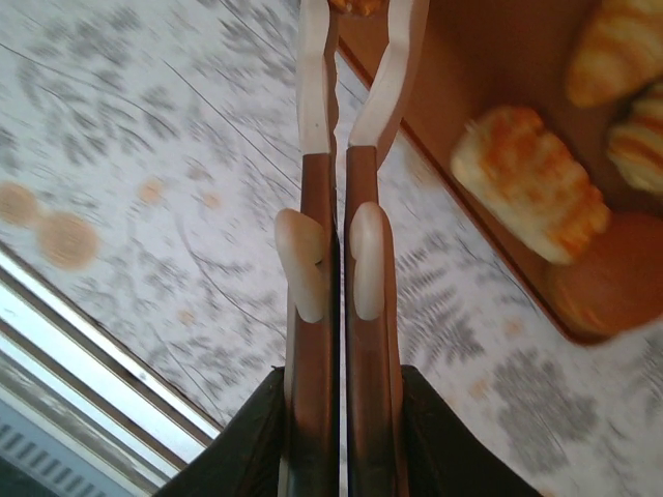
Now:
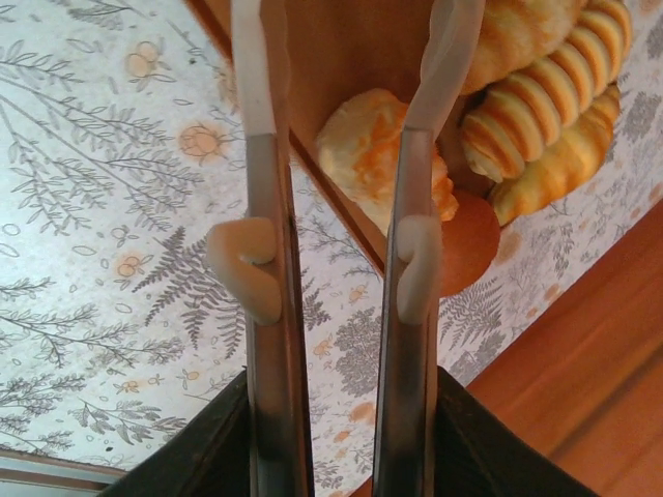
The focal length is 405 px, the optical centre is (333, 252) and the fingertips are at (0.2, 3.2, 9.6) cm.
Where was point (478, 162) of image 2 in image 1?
[632, 172]
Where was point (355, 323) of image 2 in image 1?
[515, 365]
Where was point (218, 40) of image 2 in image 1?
[368, 83]
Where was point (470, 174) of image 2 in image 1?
[631, 192]
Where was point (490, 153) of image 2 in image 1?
[644, 159]
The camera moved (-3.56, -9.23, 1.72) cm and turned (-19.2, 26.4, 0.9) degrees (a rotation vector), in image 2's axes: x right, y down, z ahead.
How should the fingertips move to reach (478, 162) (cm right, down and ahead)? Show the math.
In image 1: (632, 172)
Lens distortion: small
With the camera's turn undone = (632, 172) rotated by (19.2, -26.4, -0.9) degrees = (420, 43)
Parallax in y = 43 - 162 = -119 px
Pixels from centre = 43 - 252 = -209 px
Depth = (focal length · move down - pixels from centre · move ahead) / parallax = (405 · (-9.23) - (-209) · 1.72) / (-119) = (-3738.15 - (-359.48)) / (-119) = -3378.67 / (-119) = 28.4 cm
Right of the camera = (x - centre x) · depth / focal length = (478 - 333) · 28.4 / 405 = 10.2 cm
Down from the camera = (y - centre y) · depth / focal length = (162 - 252) · 28.4 / 405 = -6.3 cm
Offset = (right, down, depth) - fingertips = (10.2, -6.3, 28.4) - (0.2, 3.2, 9.6) = (10.0, -9.5, 18.8) cm
Between the fingers? no
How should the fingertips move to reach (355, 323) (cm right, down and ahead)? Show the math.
In image 1: (515, 365)
Lens distortion: small
With the camera's turn undone = (515, 365) rotated by (19.2, -26.4, -0.9) degrees = (314, 219)
Parallax in y = 219 - 323 = -104 px
Pixels from centre = 219 - 252 = -33 px
Depth = (focal length · move down - pixels from centre · move ahead) / parallax = (405 · (-9.23) - (-33) · 1.72) / (-104) = (-3738.15 - (-56.76)) / (-104) = -3681.39 / (-104) = 35.4 cm
Right of the camera = (x - centre x) · depth / focal length = (355 - 333) · 35.4 / 405 = 1.9 cm
Down from the camera = (y - centre y) · depth / focal length = (323 - 252) · 35.4 / 405 = 6.2 cm
Offset = (right, down, depth) - fingertips = (1.9, 6.2, 35.4) - (0.2, 3.2, 9.6) = (1.7, 3.0, 25.8) cm
Between the fingers? no
